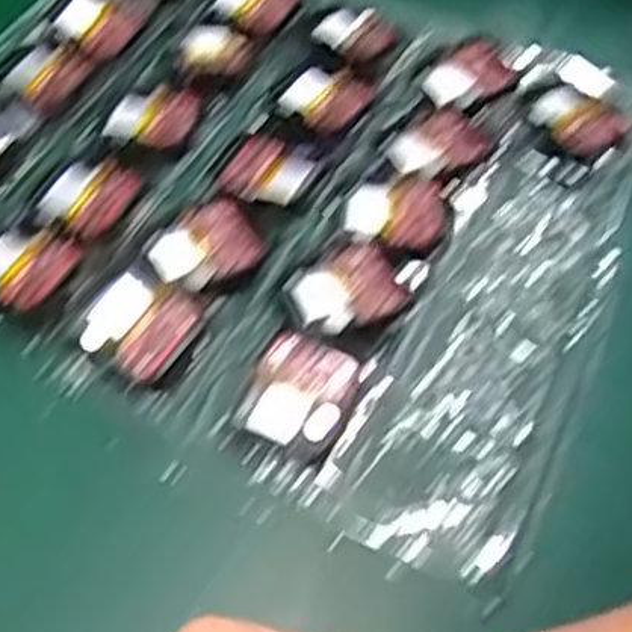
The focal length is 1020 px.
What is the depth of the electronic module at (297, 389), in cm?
34.4
